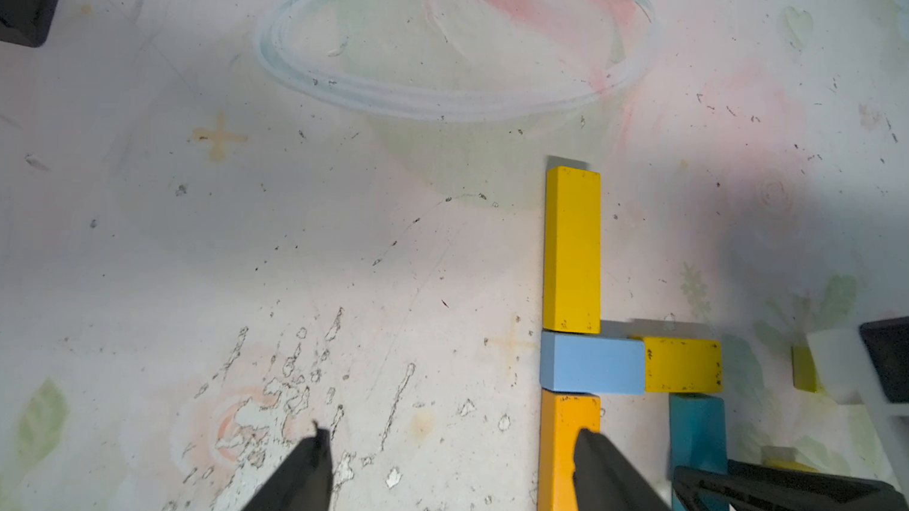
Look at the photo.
The estimate for the length of the light blue block at 587,363 is 2.5 in.
The light blue block at 587,363 has a depth from the camera of 8.8 in.
